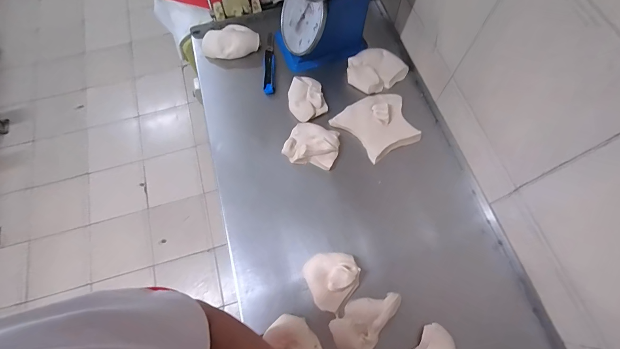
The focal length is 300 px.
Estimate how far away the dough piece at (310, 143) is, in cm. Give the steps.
Edges: (284, 143), (338, 155)
Physical size across the view ≈ 14.2 cm
Apparent size = √((338 − 284)² + (155 − 143)²) = 55 px
Depth = focal length × physical size / apparent size = 300 × 14.2 / 55 = 77.5 cm
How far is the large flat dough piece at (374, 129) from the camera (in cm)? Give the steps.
Edges: (338, 128), (400, 95)
Physical size across the view ≈ 18.3 cm
Apparent size = √((400 − 338)² + (128 − 95)²) = 70 px
Depth = focal length × physical size / apparent size = 300 × 18.3 / 70 = 78.4 cm
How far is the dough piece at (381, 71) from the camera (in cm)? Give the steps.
Edges: (346, 70), (408, 70)
Physical size across the view ≈ 17.8 cm
Apparent size = 408 − 346 = 62 px
Depth = focal length × physical size / apparent size = 300 × 17.8 / 62 = 86.1 cm
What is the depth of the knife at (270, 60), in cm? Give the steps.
Edges: (270, 32), (268, 95)
Physical size across the view ≈ 18.4 cm
Apparent size = √((270 − 268)² + (95 − 32)²) = 63 px
Depth = focal length × physical size / apparent size = 300 × 18.4 / 63 = 87.6 cm
